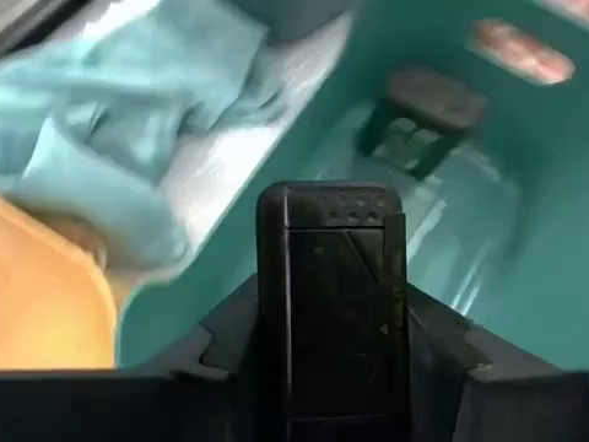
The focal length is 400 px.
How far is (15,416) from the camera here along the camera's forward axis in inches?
1.33

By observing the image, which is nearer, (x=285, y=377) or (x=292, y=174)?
(x=285, y=377)

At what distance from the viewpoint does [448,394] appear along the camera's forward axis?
0.065 m

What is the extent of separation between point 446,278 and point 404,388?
225mm

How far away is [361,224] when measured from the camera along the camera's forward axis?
0.274 feet

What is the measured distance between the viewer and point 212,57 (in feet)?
1.014

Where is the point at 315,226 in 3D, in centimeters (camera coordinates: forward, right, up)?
(8.3, 0.4, -0.1)

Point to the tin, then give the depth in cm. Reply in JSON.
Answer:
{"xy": [420, 123], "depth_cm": 24.3}

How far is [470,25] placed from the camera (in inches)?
9.01

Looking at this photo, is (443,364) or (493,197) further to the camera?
(493,197)

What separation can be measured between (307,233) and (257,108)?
0.248 meters

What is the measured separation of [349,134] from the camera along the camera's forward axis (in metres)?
0.303

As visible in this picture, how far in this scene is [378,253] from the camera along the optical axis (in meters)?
0.082

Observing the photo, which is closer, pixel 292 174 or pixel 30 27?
pixel 292 174

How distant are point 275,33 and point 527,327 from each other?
0.267 m

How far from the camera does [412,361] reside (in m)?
0.080

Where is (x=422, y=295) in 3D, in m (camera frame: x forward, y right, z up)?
(0.089, 0.029, -0.017)

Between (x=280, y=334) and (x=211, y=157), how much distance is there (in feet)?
0.814
